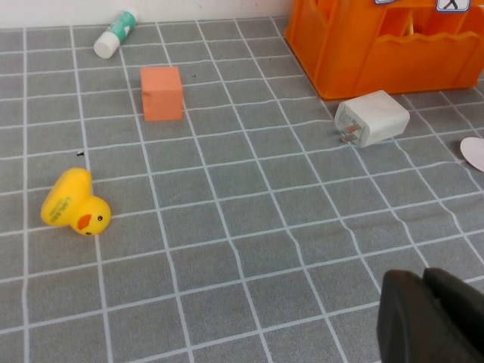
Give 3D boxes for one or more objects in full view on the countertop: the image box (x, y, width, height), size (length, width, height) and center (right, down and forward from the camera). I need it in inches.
1. yellow rubber duck: [41, 168, 70, 68]; [1.6, 1.6, 1.6]; [-4.7, 0.9, 13.3] in

